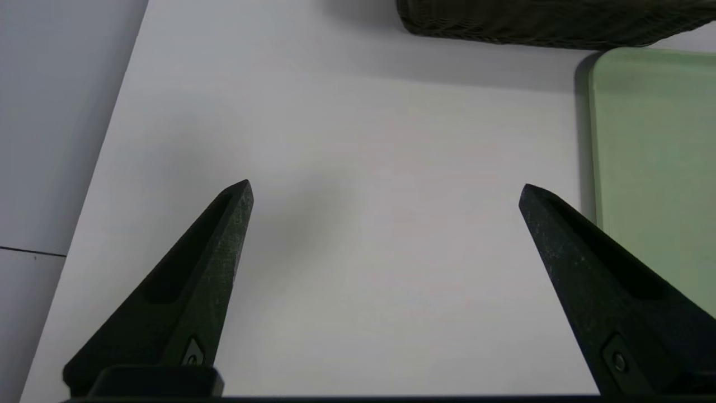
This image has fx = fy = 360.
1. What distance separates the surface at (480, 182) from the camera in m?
Approximately 0.304 metres.
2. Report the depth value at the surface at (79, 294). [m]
It's roughly 0.286 metres from the lens.
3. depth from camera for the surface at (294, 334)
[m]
Somewhere near 0.275 metres.
